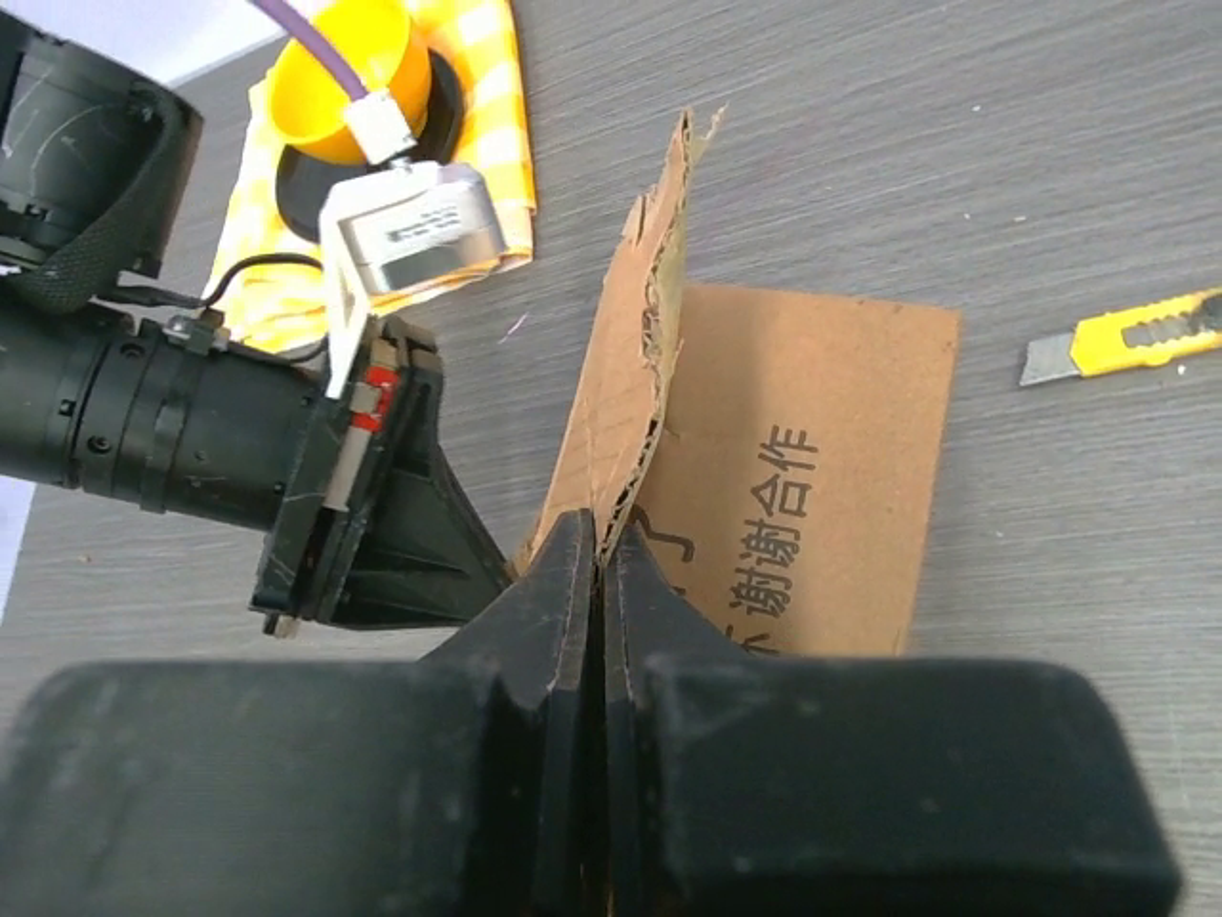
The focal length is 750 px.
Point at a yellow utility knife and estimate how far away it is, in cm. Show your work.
Pixel: (1180, 325)
Opposite edges: (1115, 311), (1128, 367)
Apparent span = sqrt((1128 - 1115)^2 + (367 - 311)^2) = 57 px
Physical span ≈ 2.3 cm
Depth = focal length * physical span / apparent span = 750 * 2.3 / 57 = 30.3 cm
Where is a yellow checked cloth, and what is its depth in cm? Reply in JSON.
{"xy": [273, 304], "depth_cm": 47.3}
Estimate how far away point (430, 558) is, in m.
0.267
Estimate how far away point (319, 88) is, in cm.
47.6
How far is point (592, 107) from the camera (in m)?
0.446
